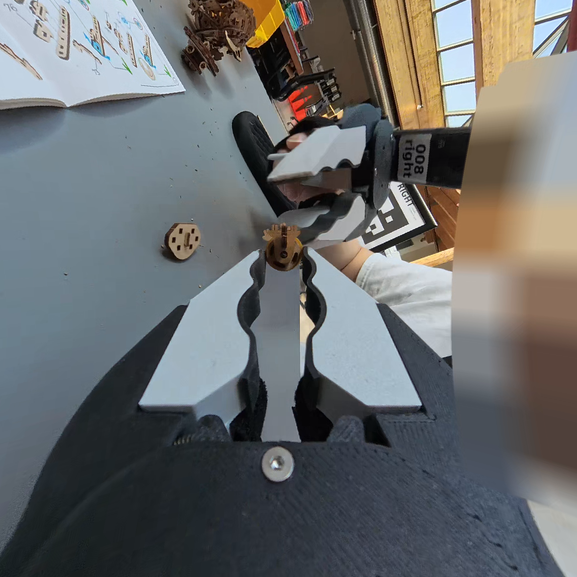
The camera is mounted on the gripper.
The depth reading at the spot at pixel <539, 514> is 9.0 in.
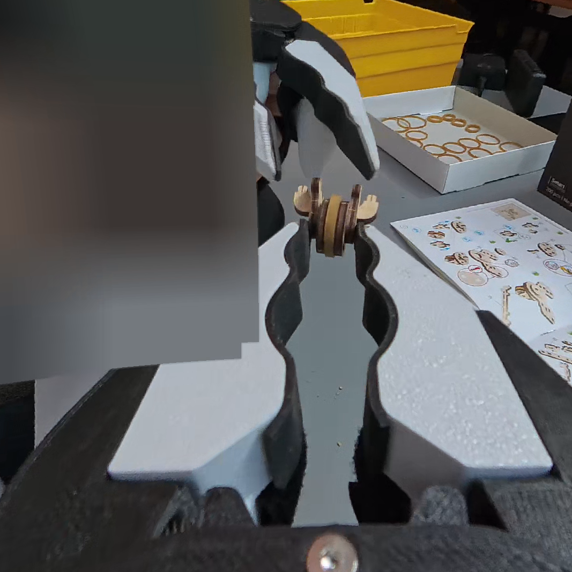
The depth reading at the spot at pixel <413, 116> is 21.9 in.
